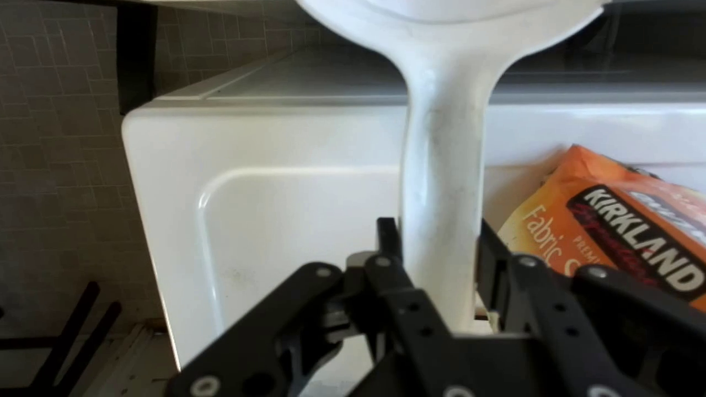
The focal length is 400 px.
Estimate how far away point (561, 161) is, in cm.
24.2
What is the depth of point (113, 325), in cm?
140.2
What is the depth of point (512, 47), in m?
0.153
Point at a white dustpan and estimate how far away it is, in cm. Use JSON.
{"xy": [452, 42], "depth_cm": 15.5}
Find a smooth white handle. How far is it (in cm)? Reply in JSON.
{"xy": [449, 83], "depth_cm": 15.6}
